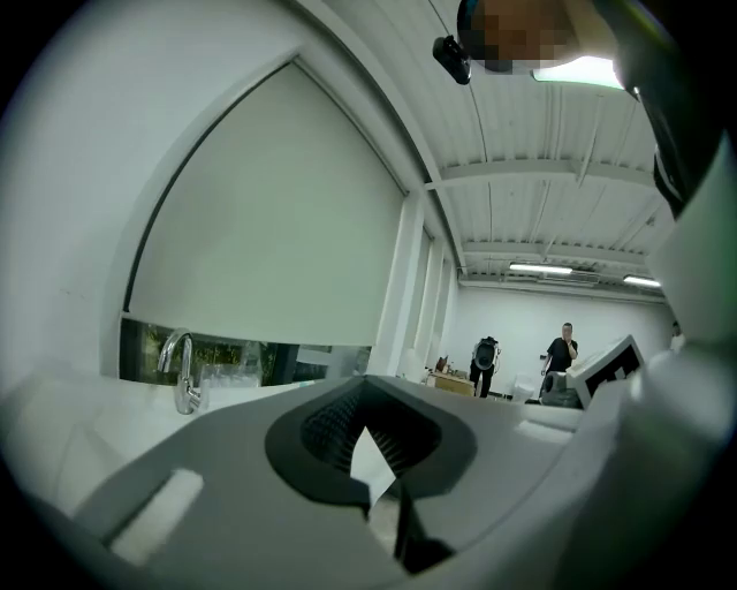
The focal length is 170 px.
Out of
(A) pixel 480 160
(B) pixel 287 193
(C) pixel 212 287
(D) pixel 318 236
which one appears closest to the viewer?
(C) pixel 212 287

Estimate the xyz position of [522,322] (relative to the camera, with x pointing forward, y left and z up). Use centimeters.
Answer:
(305.7, -353.9, -69.9)

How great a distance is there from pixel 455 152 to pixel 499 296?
3.391 meters

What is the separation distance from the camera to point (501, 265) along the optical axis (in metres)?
3.224

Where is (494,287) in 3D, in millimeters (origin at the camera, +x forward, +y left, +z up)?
(3531, -3080, 80)

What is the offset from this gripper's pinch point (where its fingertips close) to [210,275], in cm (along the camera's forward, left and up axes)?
(40.3, 57.3, 10.8)

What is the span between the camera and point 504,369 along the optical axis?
3015mm

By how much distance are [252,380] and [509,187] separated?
2980 millimetres

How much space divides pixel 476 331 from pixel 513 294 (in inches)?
48.58

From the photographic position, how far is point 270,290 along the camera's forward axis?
0.716 metres

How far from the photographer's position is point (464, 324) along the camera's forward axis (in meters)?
3.694

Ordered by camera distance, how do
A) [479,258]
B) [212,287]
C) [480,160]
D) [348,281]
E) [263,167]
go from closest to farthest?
[212,287]
[263,167]
[348,281]
[480,160]
[479,258]

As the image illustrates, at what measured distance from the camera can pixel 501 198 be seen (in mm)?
1725

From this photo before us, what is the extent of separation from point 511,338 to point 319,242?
435.6 centimetres

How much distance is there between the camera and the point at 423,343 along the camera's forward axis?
2.251 meters

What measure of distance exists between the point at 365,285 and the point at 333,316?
1.218ft

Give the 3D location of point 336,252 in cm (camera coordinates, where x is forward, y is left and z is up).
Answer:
(102.2, 16.3, 22.9)

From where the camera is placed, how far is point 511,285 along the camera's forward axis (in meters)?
3.197

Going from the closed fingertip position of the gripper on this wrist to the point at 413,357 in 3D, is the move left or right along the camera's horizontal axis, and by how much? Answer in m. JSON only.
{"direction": "right", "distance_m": 0.662}

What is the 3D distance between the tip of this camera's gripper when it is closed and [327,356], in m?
1.834

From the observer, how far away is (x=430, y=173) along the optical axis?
60.21 inches

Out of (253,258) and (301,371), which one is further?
(301,371)

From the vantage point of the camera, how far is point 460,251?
115.75 inches

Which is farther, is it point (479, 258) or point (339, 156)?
point (479, 258)

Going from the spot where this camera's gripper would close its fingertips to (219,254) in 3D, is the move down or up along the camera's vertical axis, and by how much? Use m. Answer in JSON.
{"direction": "up", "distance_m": 0.192}

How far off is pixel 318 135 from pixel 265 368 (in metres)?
1.428
